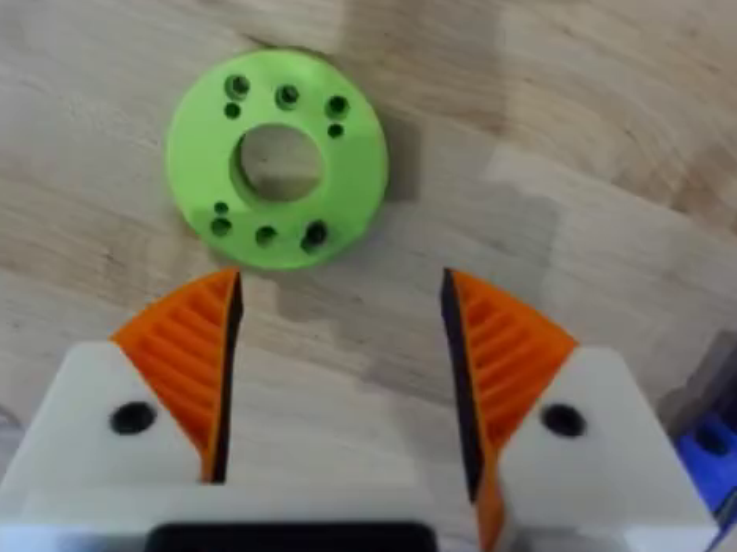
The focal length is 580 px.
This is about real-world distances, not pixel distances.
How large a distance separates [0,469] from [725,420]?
381mm

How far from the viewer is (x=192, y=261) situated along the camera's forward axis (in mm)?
263

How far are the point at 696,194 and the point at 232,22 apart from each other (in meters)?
0.214

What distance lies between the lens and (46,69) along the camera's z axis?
0.733 feet

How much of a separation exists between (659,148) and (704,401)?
0.149 m

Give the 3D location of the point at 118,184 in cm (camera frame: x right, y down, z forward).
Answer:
(-10.9, -4.0, 24.6)

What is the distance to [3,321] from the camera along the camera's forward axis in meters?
0.271

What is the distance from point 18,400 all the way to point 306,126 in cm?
21.2

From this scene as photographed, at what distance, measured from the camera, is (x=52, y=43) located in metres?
0.220

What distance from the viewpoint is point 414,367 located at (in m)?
0.297

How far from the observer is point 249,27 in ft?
0.729

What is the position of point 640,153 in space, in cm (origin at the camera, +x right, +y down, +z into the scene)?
(11.7, -5.3, 25.5)

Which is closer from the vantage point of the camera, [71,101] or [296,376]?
[71,101]

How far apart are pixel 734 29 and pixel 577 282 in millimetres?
121

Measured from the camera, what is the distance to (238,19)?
221 mm

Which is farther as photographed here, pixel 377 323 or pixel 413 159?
pixel 377 323

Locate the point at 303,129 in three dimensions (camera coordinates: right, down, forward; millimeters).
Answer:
(-25, -57, 221)

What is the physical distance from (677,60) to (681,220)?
2.83 inches

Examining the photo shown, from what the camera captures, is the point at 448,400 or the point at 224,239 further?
the point at 448,400

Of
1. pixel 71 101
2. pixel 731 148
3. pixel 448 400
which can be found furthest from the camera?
pixel 448 400

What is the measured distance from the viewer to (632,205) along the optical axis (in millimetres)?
266

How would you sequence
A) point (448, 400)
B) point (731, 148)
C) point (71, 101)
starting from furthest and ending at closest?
point (448, 400) → point (731, 148) → point (71, 101)

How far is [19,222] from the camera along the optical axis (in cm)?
25.0
